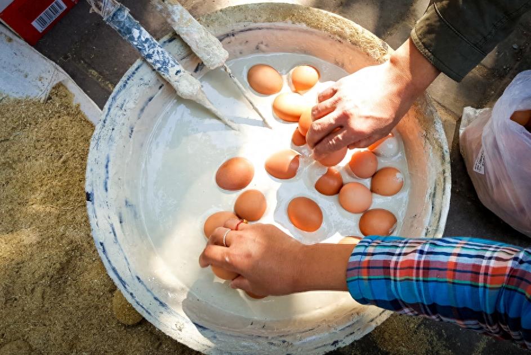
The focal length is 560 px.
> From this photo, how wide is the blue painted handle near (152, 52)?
2.7 cm.
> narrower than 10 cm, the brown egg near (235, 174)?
Yes.
